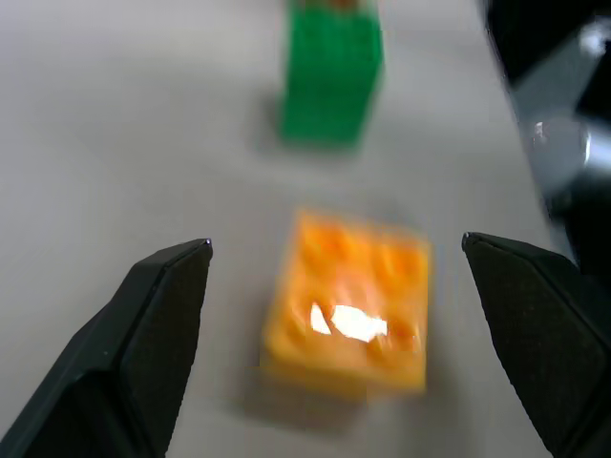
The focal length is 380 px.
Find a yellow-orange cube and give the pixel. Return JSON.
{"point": [348, 303]}

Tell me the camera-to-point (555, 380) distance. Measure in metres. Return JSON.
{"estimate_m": 0.064}

